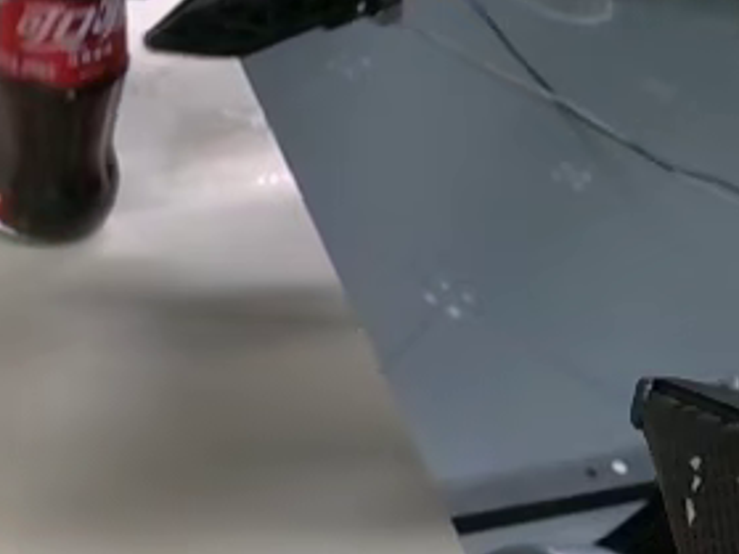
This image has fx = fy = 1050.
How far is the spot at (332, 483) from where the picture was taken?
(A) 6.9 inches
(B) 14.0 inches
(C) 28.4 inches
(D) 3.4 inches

(B)

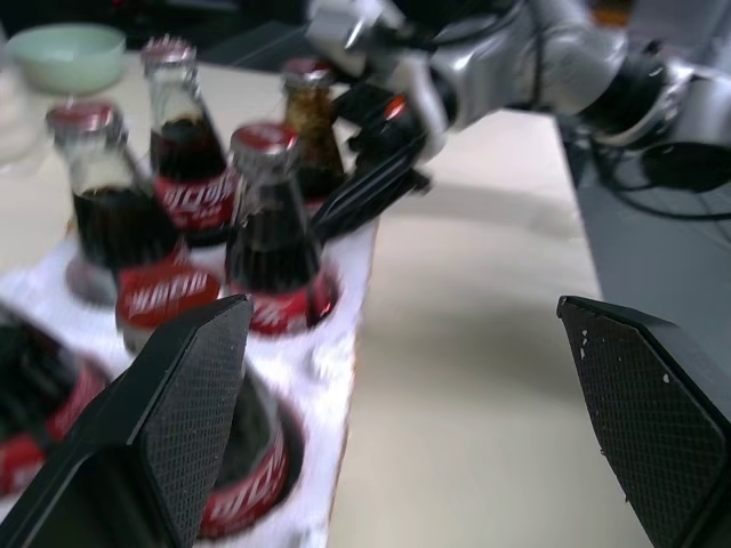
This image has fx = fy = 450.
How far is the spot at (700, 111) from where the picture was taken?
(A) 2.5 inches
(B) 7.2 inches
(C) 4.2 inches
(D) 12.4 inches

(D)

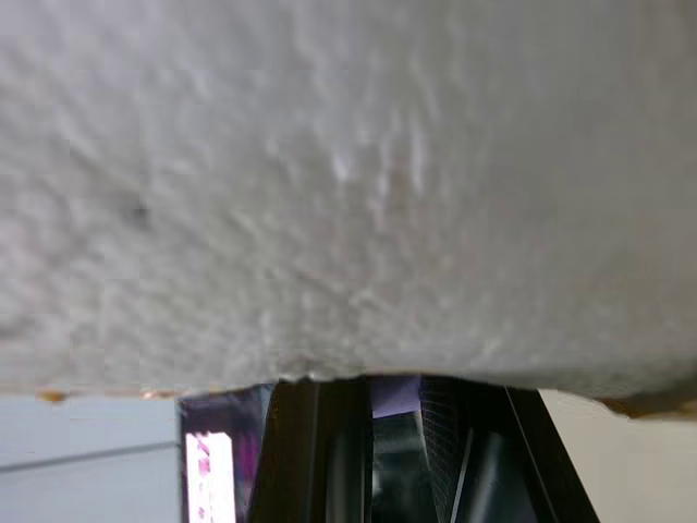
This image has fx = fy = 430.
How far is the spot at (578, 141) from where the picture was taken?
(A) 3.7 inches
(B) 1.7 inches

(B)

